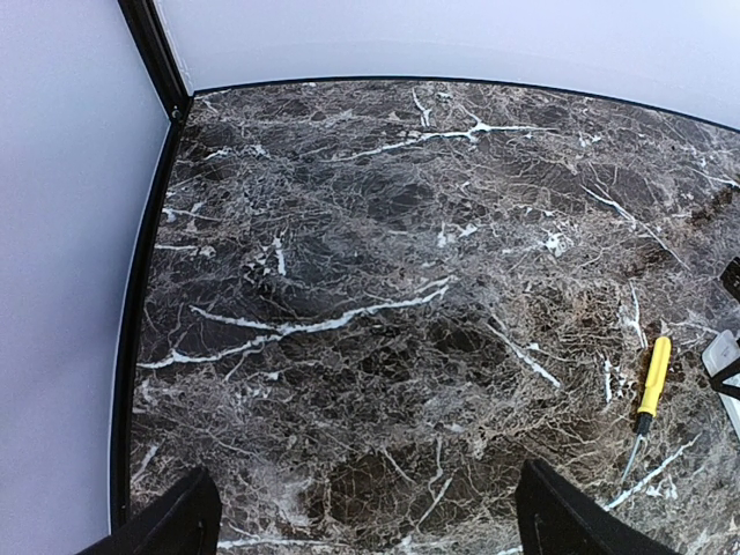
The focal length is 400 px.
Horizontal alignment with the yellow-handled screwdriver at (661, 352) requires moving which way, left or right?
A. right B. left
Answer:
A. right
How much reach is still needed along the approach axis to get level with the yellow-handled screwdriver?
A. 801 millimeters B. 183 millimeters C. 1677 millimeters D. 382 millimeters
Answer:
B. 183 millimeters
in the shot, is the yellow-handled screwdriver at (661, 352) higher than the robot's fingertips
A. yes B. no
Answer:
A. yes
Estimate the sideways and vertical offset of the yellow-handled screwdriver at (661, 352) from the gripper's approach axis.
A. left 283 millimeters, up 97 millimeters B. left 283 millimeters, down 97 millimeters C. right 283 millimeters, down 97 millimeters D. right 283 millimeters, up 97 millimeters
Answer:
C. right 283 millimeters, down 97 millimeters
